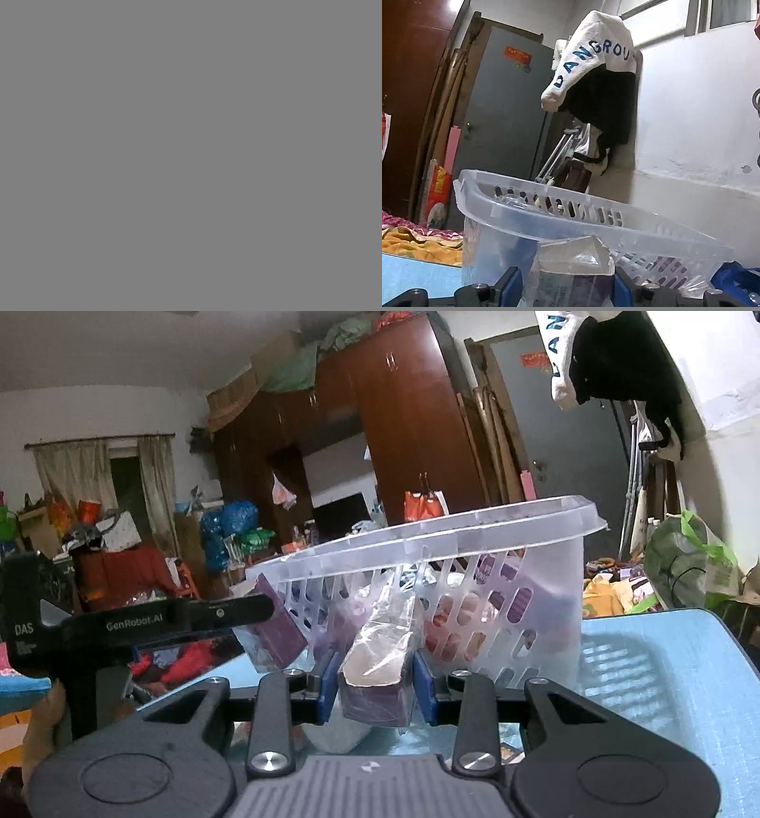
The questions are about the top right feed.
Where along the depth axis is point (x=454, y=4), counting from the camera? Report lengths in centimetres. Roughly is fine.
~205 centimetres

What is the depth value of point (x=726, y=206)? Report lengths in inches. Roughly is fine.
~32 inches

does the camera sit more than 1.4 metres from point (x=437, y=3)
Yes

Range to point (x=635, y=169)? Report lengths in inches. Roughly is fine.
~52 inches

